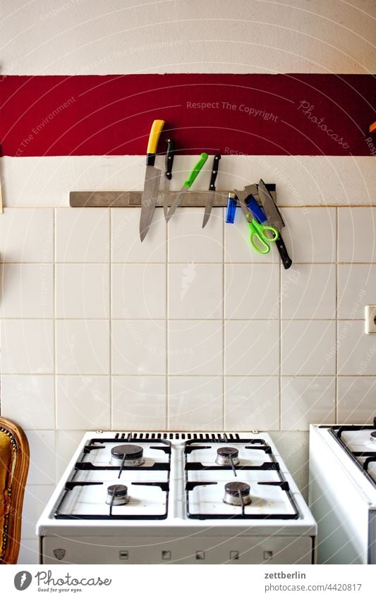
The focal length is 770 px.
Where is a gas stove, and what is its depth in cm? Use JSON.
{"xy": [176, 503], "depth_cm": 158.9}
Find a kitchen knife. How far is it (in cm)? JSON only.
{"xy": [151, 180], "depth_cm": 189.7}
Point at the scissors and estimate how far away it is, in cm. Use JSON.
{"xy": [257, 223], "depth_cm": 189.3}
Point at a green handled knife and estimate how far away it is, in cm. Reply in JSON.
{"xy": [187, 185], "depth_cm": 188.1}
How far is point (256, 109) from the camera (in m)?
1.909
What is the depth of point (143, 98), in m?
1.912
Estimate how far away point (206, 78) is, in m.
1.906
